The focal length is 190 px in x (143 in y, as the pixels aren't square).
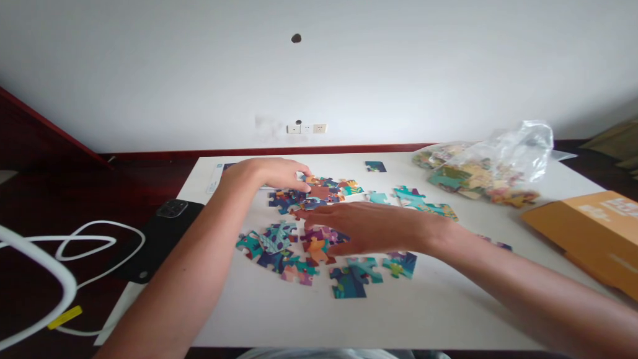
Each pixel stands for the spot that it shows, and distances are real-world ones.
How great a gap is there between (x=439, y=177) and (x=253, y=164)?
410 mm

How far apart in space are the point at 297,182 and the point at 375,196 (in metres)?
0.199

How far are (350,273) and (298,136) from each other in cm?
121.6

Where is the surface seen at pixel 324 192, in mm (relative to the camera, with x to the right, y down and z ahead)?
(8, 36, 413)

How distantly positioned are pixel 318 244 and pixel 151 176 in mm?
1653

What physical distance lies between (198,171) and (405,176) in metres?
0.506

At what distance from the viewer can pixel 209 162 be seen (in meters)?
0.471

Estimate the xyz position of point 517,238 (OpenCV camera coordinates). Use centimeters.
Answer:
(33.2, 13.1, 39.4)

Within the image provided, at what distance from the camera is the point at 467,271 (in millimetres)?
219

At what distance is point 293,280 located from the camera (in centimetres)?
29.5

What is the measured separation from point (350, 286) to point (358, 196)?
0.676ft

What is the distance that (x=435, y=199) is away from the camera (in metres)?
0.437

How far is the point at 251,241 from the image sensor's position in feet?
1.083

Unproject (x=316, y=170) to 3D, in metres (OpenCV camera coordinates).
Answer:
(-0.010, -0.029, 0.468)

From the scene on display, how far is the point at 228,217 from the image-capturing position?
0.216 metres

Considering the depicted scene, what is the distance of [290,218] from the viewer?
14.66 inches

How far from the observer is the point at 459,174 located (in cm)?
44.0

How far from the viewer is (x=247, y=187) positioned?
22.8 centimetres
